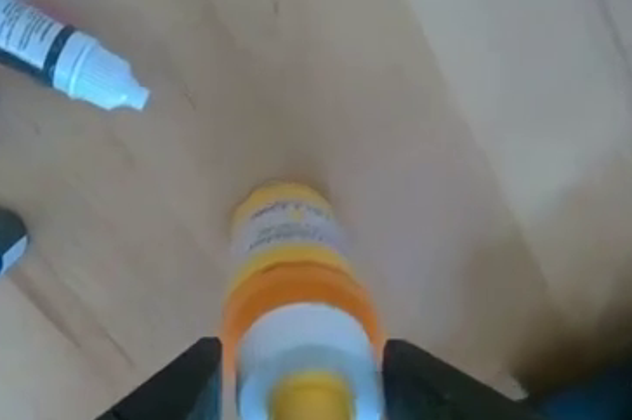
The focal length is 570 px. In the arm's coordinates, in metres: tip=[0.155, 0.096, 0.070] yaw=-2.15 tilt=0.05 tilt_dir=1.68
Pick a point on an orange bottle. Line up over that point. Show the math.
Orange bottle: at (287, 330)
Spot straight below the gripper: (306, 363)
Error right in the picture ≈ -0.004 m
Error up in the picture ≈ 0.009 m
Picture right, in the arm's axes = (cos(yaw), sin(yaw)) = (cos(-2.15), sin(-2.15)) = (-0.547, -0.837)
Picture up, in the arm's axes = (-sin(yaw), cos(yaw)) = (0.837, -0.547)
Move = error right × picture right + error up × picture up = -0.004 × (-0.547, -0.837) + 0.009 × (0.837, -0.547) = (0.010, -0.002) m
Target = tip + move = (0.155, 0.096) + (0.010, -0.002) = (0.165, 0.094) m
Length of the move = √(0.010² + (-0.002)²) = 0.010 m
Lined up before the move (within 0.02 m)? 0.010 < 0.02, so yes
